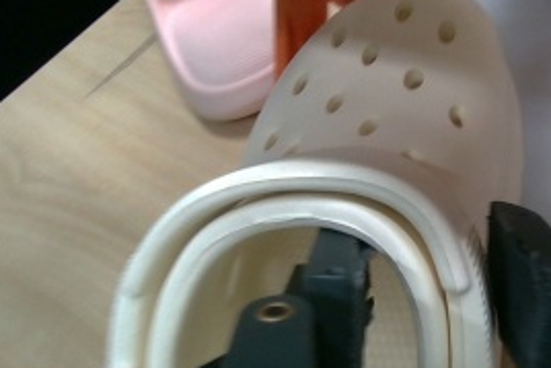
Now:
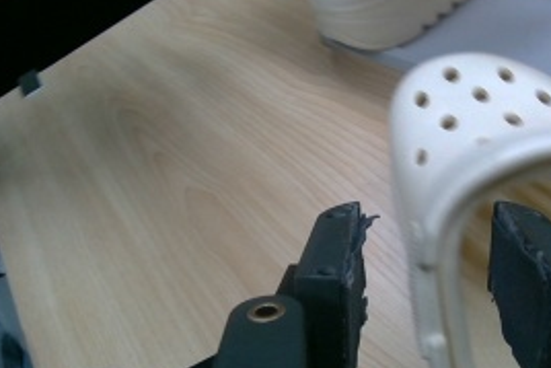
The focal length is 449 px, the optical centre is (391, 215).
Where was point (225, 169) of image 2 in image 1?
out of view
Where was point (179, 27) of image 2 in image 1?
[4, 209]
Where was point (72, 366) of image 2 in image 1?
out of view
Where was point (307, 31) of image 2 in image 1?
hidden
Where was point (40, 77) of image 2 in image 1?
out of view
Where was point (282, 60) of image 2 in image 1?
hidden
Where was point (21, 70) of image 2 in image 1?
out of view
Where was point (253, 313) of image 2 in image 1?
on the gripper
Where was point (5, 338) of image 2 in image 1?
out of view
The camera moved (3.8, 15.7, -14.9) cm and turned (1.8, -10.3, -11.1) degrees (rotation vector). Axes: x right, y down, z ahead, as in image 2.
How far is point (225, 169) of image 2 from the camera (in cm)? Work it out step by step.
In image 1: out of view, so can't triangulate
Depth by eye ≈ 30.7 cm
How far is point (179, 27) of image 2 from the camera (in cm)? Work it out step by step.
In image 1: (4, 209)
Lens distortion: small
Without the rotation = (4, 209) rotated by (-1.8, 10.3, 11.1) degrees = (133, 165)
Parallax in y = 165 - 27 = 138 px
Pixels from centre = 165 - 215 = -50 px
Depth = (focal length × move down - pixels from centre × move ahead) / parallax = (449 × 15.7 - (-50) × (-14.9)) / 138 = (7049.3 - 745) / 138 = 6304.3 / 138 = 45.7 cm
